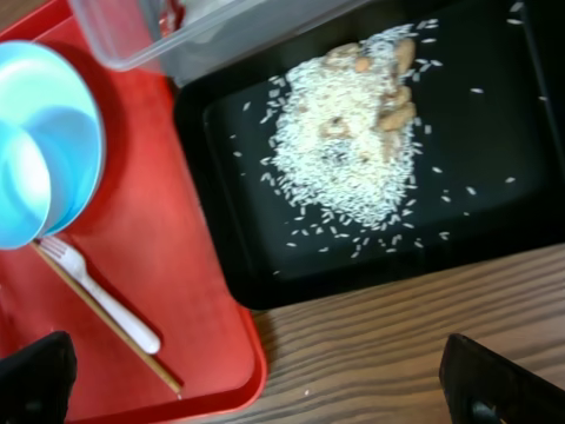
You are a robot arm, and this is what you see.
Please report the distance between the fingertips and the white fork.
=> Around 34.5 cm
fingers to the pale blue bowl at (x=21, y=87) how far
=> Around 39.0 cm
Where is the black tray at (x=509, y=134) relative to my fingertips, in my own frame?
=> Right 17.9 cm, up 0.8 cm, forward 20.0 cm
